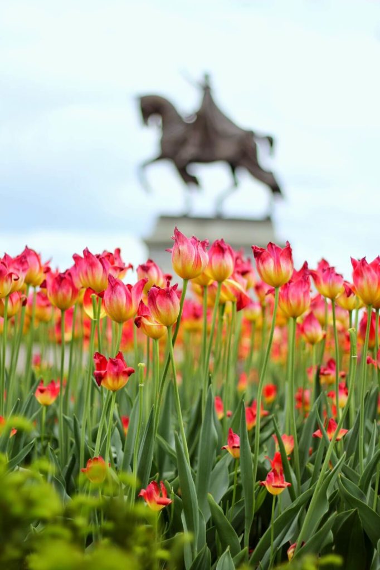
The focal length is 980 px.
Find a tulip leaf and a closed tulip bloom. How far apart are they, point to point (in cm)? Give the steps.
Tulip leaf: pixel (246, 475), depth ≈ 129.3 cm
Closed tulip bloom: pixel (188, 255), depth ≈ 122.2 cm
Difference in the image plane ≈ 29.7 cm
Depth difference = 129.3 − 122.2 = 7.1 cm
Straight-line distance = √(difference in the image plane² + depth difference²) = √(29.7² + 7.1²) = 30.5 cm
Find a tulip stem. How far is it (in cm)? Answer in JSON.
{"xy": [261, 394], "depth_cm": 126.0}
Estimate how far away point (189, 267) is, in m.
1.225
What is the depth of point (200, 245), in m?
1.237
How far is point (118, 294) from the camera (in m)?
1.248
